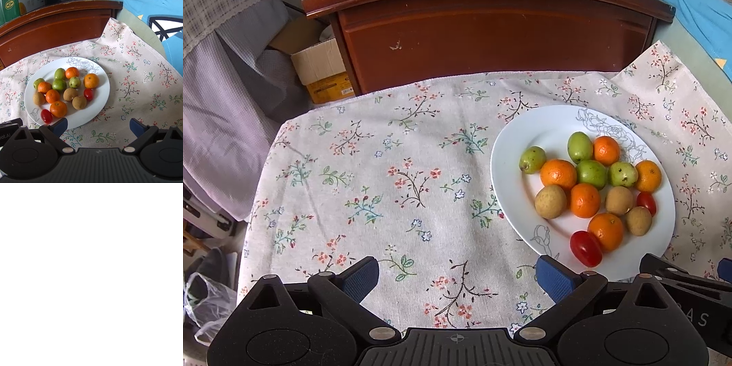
Input: What's the distance to the white plate @ 104,78 from the camera position? Use a full sentence.
Output: The picture puts the white plate @ 104,78 at a depth of 239 mm.
Input: depth check: the blue cushion @ 177,31 vs the dark wooden cabinet @ 50,28, which is farther
Use a full sentence.
Output: Ranking the blue cushion @ 177,31 and the dark wooden cabinet @ 50,28 by depth, the farther comes out as the dark wooden cabinet.
Input: Does the floral tablecloth @ 149,91 fall at a range of less than 470 mm from the camera?
Output: yes
Input: Pick the farther one: the spot at pixel 131,132 or the spot at pixel 106,96. Use a full sentence.
Output: Of the two, the spot at pixel 131,132 and the spot at pixel 106,96, the farther is the spot at pixel 106,96.
Input: How far does the camera sit from the spot at pixel 151,54? Use a full sentence.
Output: The spot at pixel 151,54 is at a depth of 197 mm.
Input: From where this photo was taken, how far away is the spot at pixel 172,117? Use a full sentence.
Output: In camera coordinates, the spot at pixel 172,117 has a depth of 177 mm.
Input: i need the depth for the spot at pixel 141,104
Use a full sentence.
Output: Along the camera's viewing axis, the spot at pixel 141,104 is 205 mm out.
